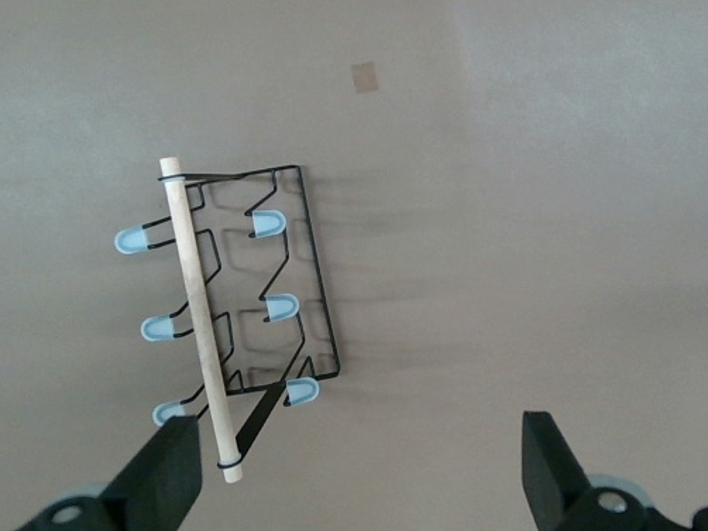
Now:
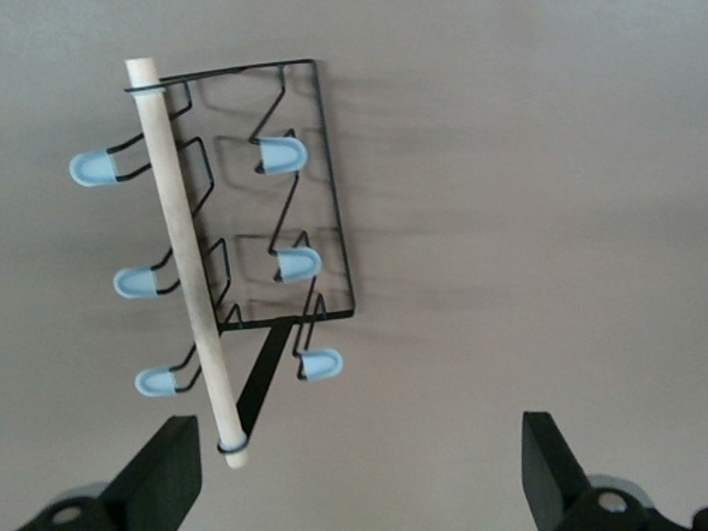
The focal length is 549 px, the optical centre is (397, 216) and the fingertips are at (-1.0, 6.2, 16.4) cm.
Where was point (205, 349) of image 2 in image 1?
[209, 373]
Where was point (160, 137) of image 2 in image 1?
[180, 210]
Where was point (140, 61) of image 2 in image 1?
[169, 159]
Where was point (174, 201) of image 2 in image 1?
[189, 256]
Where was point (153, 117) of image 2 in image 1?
[176, 197]
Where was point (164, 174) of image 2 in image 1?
[182, 235]
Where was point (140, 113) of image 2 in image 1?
[167, 195]
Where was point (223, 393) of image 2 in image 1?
[222, 409]
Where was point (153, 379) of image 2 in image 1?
[166, 411]
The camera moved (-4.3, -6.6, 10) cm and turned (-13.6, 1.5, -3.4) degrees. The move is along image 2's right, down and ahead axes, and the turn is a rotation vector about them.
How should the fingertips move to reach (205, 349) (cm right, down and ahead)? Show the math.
Same point in image 1: (209, 373)
Lens distortion: small
Without the rotation = (209, 373) rotated by (13.6, -1.5, 3.4) degrees = (195, 228)
Shift in y = 228 − 349 = -121 px
Pixels from centre = 228 − 216 = 12 px
Depth = (focal length × move down − pixels from centre × move ahead) ÷ shift = (549 × (-6.6) − 12 × 10) ÷ (-121) = (-3623.4 − 120) ÷ (-121) = -3743.4 ÷ (-121) = 30.9 cm
Right of the camera = (x − centre x) × depth ÷ focal length = (205 − 397) × 30.9 ÷ 549 = -10.8 cm
Down from the camera = (y − centre y) × depth ÷ focal length = (349 − 216) × 30.9 ÷ 549 = 7.5 cm
Offset = (right, down, depth) − fingertips = (-10.8, 7.5, 30.9) − (-1.0, 6.2, 16.4) = (-9.8, 1.3, 14.5) cm
Is that point where the fingertips would close? no
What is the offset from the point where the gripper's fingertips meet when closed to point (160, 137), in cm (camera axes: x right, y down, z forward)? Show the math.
Same point in image 1: (180, 210)
Lens distortion: small
Without the rotation = (180, 210) rotated by (13.6, -1.5, 3.4) degrees = (160, 62)
Shift in y = 62 − 137 = -75 px
Pixels from centre = 62 − 216 = -154 px
Depth = (focal length × move down − pixels from centre × move ahead) ÷ shift = (549 × (-6.6) − (-154) × 10) ÷ (-75) = (-3623.4 − (-1540)) ÷ (-75) = -2083.4 ÷ (-75) = 27.8 cm
Right of the camera = (x − centre x) × depth ÷ focal length = (160 − 397) × 27.8 ÷ 549 = -12.0 cm
Down from the camera = (y − centre y) × depth ÷ focal length = (137 − 216) × 27.8 ÷ 549 = -4.0 cm
Offset = (right, down, depth) − fingertips = (-12.0, -4.0, 27.8) − (-1.0, 6.2, 16.4) = (-11.0, -10.2, 11.4) cm
Is that point where the fingertips would close? no
